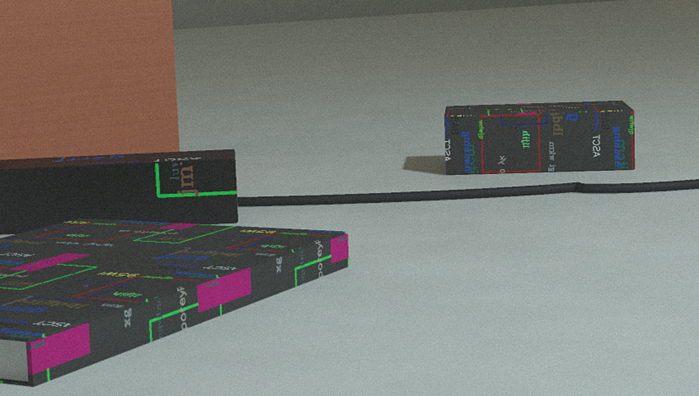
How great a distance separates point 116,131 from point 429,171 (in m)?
0.220

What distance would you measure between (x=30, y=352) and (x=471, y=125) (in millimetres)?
530

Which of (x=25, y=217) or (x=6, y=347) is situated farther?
(x=25, y=217)

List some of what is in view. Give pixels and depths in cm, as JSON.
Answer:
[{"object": "box", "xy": [539, 138], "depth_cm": 99.8}]

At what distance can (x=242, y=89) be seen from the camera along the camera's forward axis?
186.6cm

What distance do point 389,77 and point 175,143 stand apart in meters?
0.890

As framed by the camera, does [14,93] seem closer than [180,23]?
Yes

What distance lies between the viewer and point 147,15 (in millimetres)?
1094

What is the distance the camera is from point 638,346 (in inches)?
21.10

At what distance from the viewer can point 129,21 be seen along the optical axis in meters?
1.082

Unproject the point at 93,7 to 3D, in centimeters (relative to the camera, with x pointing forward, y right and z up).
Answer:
(105.6, -17.3, 12.9)

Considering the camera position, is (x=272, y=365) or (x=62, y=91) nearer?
(x=272, y=365)

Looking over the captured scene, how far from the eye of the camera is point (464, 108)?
104.6 cm

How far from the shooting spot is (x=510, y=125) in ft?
3.276

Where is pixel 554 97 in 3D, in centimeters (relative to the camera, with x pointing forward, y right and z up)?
(157.5, 20.7, 10.1)

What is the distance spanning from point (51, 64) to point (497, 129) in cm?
29.6

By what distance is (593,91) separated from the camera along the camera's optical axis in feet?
5.378

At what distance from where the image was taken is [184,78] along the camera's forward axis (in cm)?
211.7
